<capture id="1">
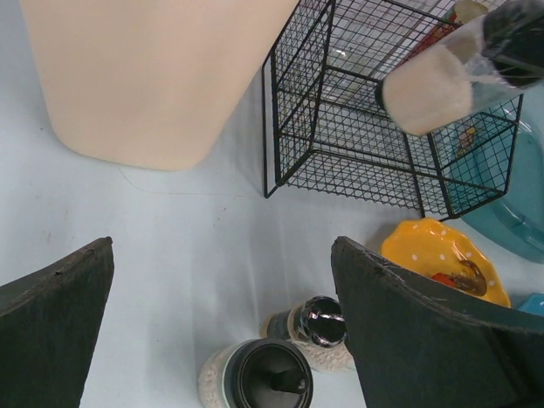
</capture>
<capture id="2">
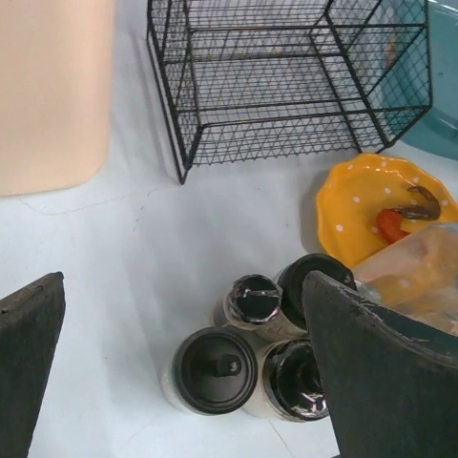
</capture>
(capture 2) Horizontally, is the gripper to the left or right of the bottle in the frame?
left
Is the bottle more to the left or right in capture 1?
left
